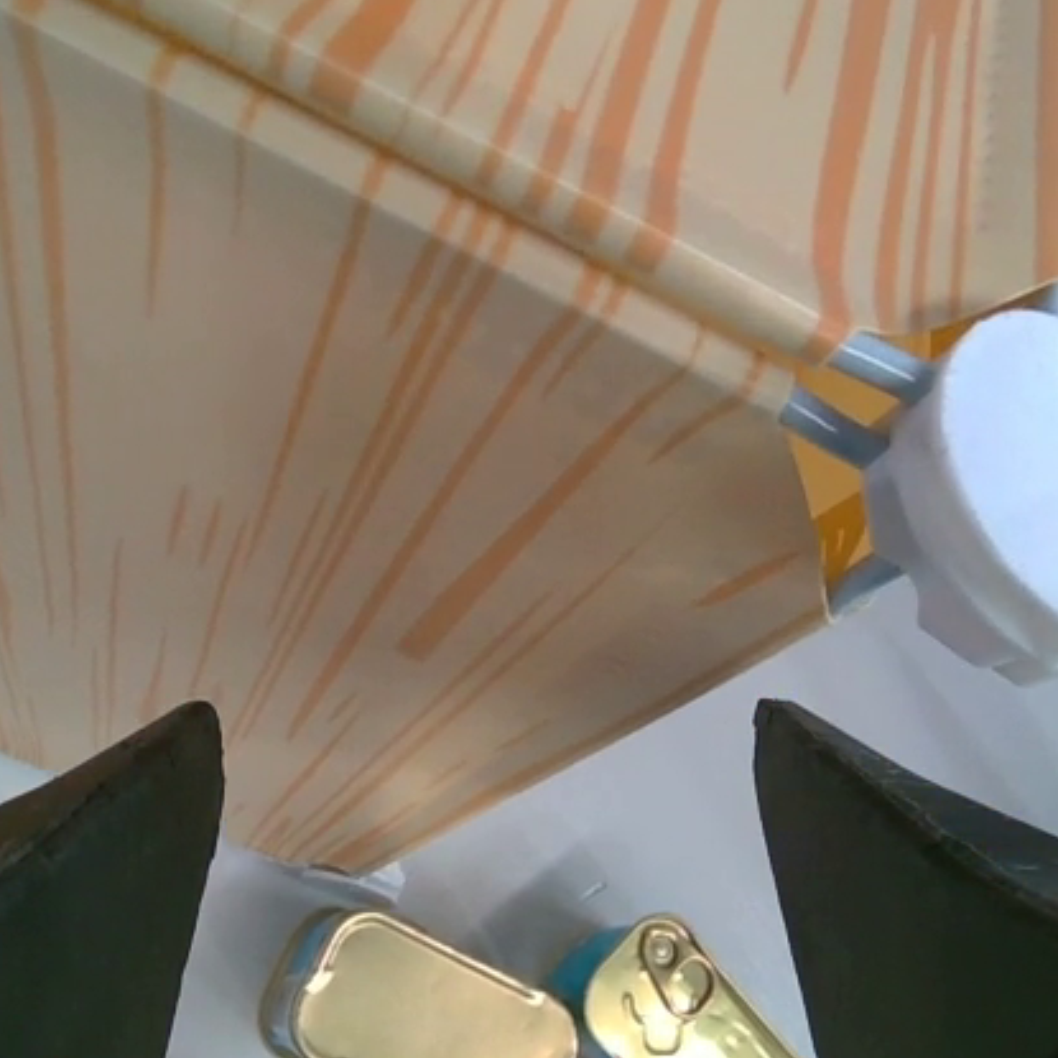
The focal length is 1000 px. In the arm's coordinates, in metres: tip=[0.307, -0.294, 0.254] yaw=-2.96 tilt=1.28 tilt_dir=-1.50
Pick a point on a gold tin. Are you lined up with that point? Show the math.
Gold tin: pixel (376, 1003)
Spot straight below the gripper: (250, 896)
Error right in the picture ≈ 0.035 m
Error up in the picture ≈ -0.036 m
Picture right, in the arm's axes = (cos(yaw), sin(yaw)) = (cos(-2.96), sin(-2.96)) = (-0.984, -0.181)
Picture up, in the arm's axes = (-sin(yaw), cos(yaw)) = (0.181, -0.984)
Move = error right × picture right + error up × picture up = 0.035 × (-0.984, -0.181) + (-0.036) × (0.181, -0.984) = (-0.041, 0.029) m
Target = tip + move = (0.307, -0.294) + (-0.041, 0.029) = (0.266, -0.265) m
Distance to move = √((-0.041)² + 0.029²) = 0.050 m
Lined up (within 0.02 m)? 0.050 ≥ 0.02, so no
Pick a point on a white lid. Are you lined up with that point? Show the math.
White lid: pixel (1049, 498)
Spot straight below the gripper: (250, 896)
Error right in the picture ≈ 0.026 m
Error up in the picture ≈ 0.005 m
Picture right, in the arm's axes = (cos(yaw), sin(yaw)) = (cos(-2.96), sin(-2.96)) = (-0.984, -0.181)
Picture up, in the arm's axes = (-sin(yaw), cos(yaw)) = (0.181, -0.984)
Move = error right × picture right + error up × picture up = 0.026 × (-0.984, -0.181) + 0.005 × (0.181, -0.984) = (-0.025, -0.010) m
Target = tip + move = (0.307, -0.294) + (-0.025, -0.010) = (0.282, -0.304) m
Distance to move = √((-0.025)² + (-0.010)²) = 0.027 m
Lined up (within 0.02 m)? 0.027 ≥ 0.02, so no
